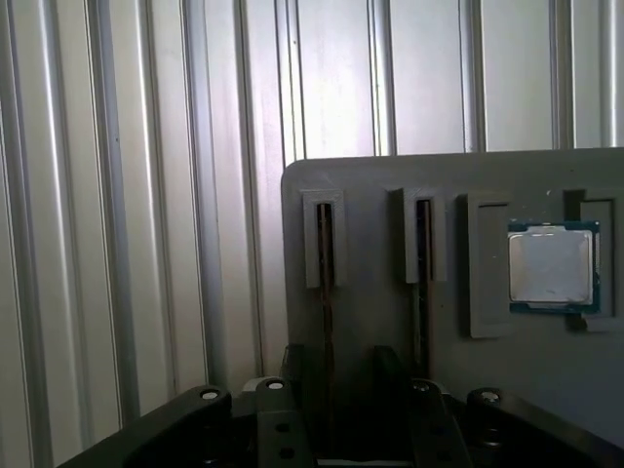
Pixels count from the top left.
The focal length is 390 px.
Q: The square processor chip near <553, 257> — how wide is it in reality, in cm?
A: 3.3 cm
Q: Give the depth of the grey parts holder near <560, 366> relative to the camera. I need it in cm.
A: 16.4 cm
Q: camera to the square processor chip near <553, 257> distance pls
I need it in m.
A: 0.153 m
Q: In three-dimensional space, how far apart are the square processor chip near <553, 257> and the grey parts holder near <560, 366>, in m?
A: 0.050 m
